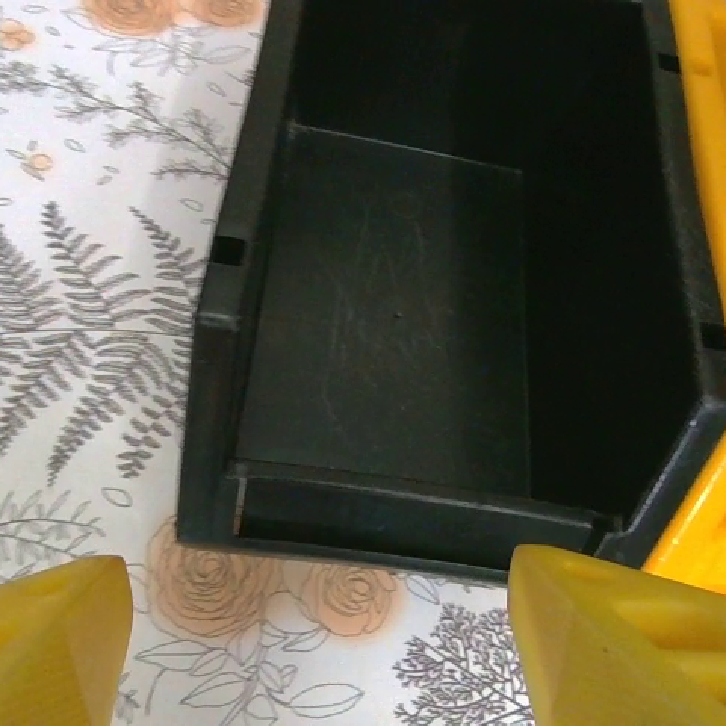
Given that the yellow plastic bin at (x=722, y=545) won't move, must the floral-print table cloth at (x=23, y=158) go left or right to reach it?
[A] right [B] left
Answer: A
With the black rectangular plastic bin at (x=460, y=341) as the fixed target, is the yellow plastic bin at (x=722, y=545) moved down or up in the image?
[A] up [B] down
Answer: A
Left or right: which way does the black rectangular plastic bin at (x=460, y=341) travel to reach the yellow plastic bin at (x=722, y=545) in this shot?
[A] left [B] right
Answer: B
